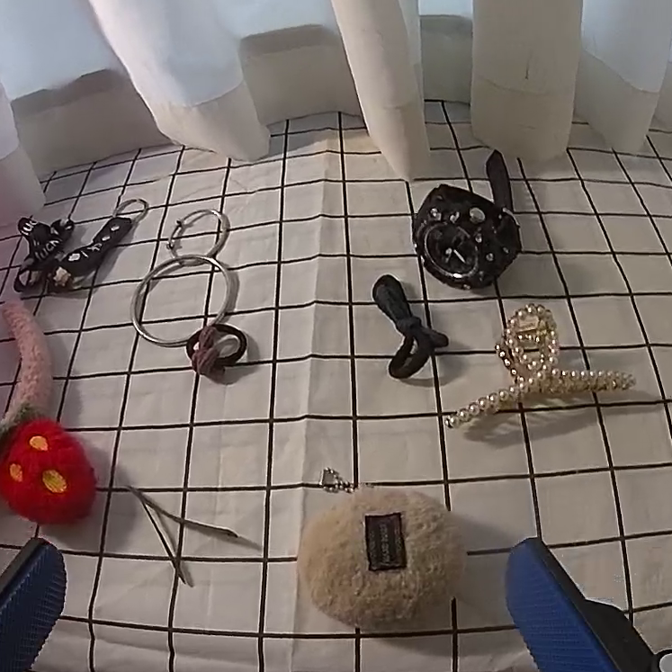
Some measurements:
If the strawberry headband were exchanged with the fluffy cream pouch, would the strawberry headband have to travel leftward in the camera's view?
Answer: No
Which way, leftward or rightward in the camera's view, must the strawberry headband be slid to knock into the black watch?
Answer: Rightward
